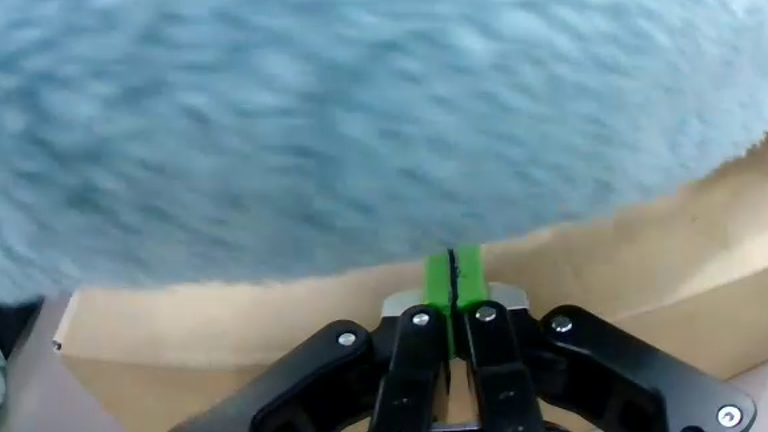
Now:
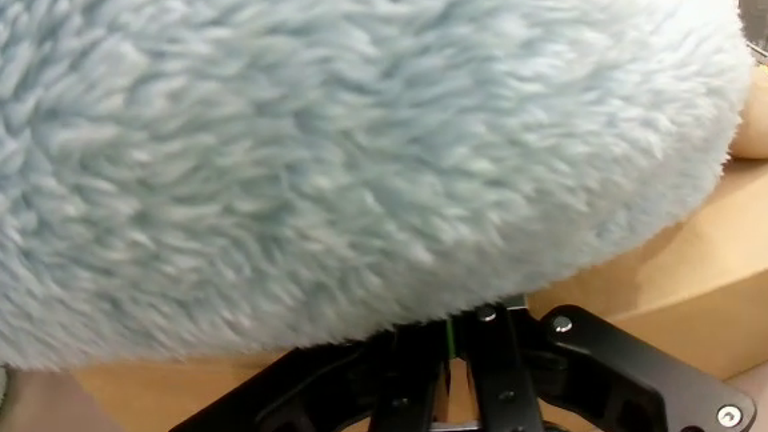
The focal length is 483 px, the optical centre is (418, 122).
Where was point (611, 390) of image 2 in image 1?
on the gripper
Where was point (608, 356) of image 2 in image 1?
on the gripper
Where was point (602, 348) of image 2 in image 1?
on the gripper
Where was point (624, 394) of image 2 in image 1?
on the gripper
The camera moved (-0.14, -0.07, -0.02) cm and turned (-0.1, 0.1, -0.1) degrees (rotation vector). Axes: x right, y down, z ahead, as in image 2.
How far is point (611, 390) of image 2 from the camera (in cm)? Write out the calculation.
In image 1: it moves with the camera, so can't triangulate
Depth by eye ≈ 8.6 cm
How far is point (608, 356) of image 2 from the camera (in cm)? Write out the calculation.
In image 1: it moves with the camera, so can't triangulate
Depth by eye ≈ 8.8 cm
